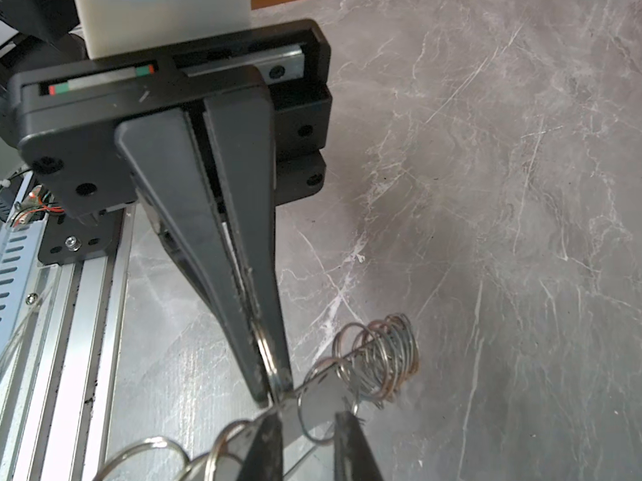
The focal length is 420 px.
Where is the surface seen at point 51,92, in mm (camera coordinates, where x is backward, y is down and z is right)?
(-116, -41, -79)

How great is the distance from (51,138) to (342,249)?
0.258 metres

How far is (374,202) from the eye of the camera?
1.219 feet

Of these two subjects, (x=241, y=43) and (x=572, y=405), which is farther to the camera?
(x=572, y=405)

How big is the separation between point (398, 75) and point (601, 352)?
0.305 meters

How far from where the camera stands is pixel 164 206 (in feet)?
0.372

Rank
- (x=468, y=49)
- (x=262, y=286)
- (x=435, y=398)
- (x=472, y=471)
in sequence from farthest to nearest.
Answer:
(x=468, y=49), (x=435, y=398), (x=472, y=471), (x=262, y=286)

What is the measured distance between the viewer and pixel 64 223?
38.4 cm

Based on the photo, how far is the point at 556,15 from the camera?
1.572 ft

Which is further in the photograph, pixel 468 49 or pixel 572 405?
pixel 468 49

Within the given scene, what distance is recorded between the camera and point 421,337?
30.8 centimetres

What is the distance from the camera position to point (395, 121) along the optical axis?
1.373 ft

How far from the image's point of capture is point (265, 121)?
0.123 meters

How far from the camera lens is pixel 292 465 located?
27.6 cm

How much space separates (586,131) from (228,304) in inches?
15.68

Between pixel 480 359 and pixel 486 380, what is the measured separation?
0.013 meters

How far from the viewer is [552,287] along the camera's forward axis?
0.318 metres

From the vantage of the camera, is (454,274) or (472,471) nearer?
(472,471)

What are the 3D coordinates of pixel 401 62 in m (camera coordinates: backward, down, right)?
(-0.465, -0.192, 0.090)

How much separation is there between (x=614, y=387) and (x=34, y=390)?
39.9 centimetres

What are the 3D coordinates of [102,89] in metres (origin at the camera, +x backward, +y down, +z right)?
(-0.118, -0.042, -0.064)

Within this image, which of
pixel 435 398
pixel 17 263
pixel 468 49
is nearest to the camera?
pixel 435 398

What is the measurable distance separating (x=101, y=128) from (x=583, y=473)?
11.79 inches
